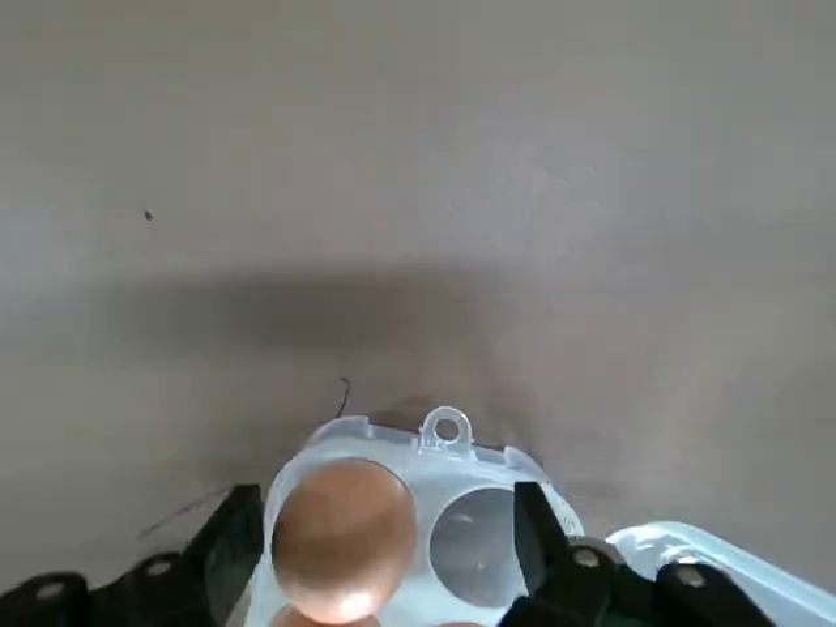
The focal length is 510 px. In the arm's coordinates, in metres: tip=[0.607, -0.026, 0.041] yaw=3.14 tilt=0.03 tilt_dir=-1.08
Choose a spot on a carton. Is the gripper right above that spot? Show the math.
Carton: pixel (431, 523)
Spot straight below the gripper: (392, 492)
Gap right in the image ~ 0.012 m
Gap up in the image ~ -0.012 m
Image right, in the arm's axes = (cos(yaw), sin(yaw)) = (cos(3.14), sin(3.14)) = (-1.000, 0.002)
Image up, in the arm's axes = (-sin(yaw), cos(yaw)) = (-0.002, -1.000)
Move = gap right * image right + gap up * image up = 0.012 * (-1.000, 0.002) + (-0.012) * (-0.002, -1.000) = (-0.012, 0.012) m
Goal = tip + move = (0.607, -0.026) + (-0.012, 0.012) = (0.595, -0.014) m
Distance to move = sqrt((-0.012)**2 + 0.012**2) = 0.017 m
Lined up (within 0.02 m)? 0.017 < 0.02, so yes
